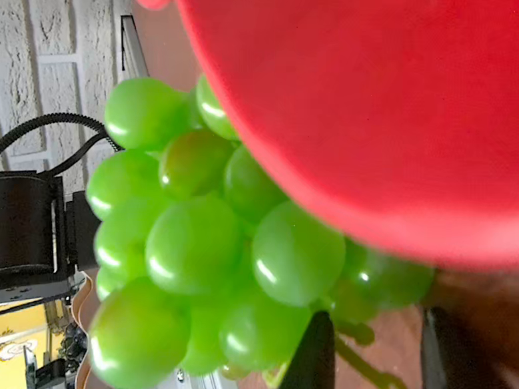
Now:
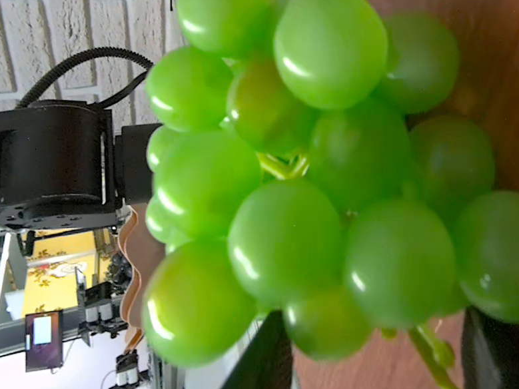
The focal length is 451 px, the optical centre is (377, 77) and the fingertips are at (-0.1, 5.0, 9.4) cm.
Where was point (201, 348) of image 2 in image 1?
[143, 367]
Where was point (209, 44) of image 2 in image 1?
[133, 142]
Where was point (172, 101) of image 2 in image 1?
[110, 198]
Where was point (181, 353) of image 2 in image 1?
[124, 376]
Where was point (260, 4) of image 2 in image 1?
[177, 102]
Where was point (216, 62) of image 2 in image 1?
[142, 157]
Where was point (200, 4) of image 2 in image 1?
[123, 112]
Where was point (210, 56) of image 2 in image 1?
[136, 152]
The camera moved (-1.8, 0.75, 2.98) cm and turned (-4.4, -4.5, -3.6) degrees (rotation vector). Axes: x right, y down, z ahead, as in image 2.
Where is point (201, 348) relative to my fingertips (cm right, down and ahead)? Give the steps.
Match in image 1: (143, 367)
Lens distortion: small, but non-square pixels can throw off triangulation
Depth by eye ≈ 8.2 cm
Right of the camera ≈ -3.2 cm
Down from the camera ≈ 4.6 cm
From the fingertips = (right, down, depth) − fingertips = (-3.2, 4.6, 8.2) − (-0.1, 5.0, 9.4) = (-3.1, -0.4, -1.2) cm
If I closed now, would that point be between the fingertips? maybe
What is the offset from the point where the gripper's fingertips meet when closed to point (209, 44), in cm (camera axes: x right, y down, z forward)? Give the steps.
Match in image 1: (133, 142)
Lens distortion: small, but non-square pixels can throw off triangulation
Depth by eye ≈ 9.8 cm
Right of the camera = (x − centre x) × depth / focal length = (209 − 377) × 9.8 / 451 = -3.7 cm
Down from the camera = (y − centre y) × depth / focal length = (44 − 77) × 9.8 / 451 = -0.7 cm
From the fingertips = (right, down, depth) − fingertips = (-3.7, -0.7, 9.8) − (-0.1, 5.0, 9.4) = (-3.6, -5.7, 0.4) cm
If I closed now, would that point be between the fingertips? no
